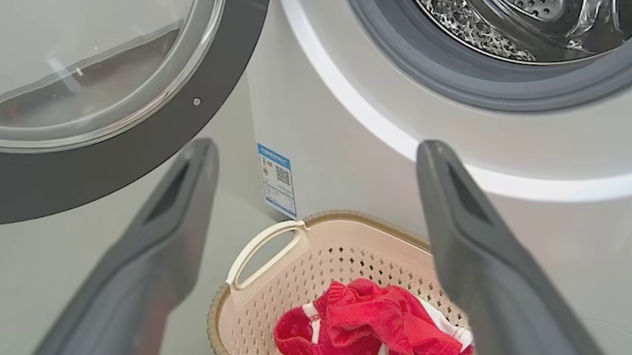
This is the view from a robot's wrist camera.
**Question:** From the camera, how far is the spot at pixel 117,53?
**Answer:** around 16.0in

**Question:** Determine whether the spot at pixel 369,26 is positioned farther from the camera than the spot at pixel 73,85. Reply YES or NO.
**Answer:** YES

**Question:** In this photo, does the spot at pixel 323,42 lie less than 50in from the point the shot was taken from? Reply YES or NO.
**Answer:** YES

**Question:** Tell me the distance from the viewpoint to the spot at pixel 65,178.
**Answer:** around 16.6in

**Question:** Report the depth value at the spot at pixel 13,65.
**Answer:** around 14.0in

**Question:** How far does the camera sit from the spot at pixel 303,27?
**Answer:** around 21.5in

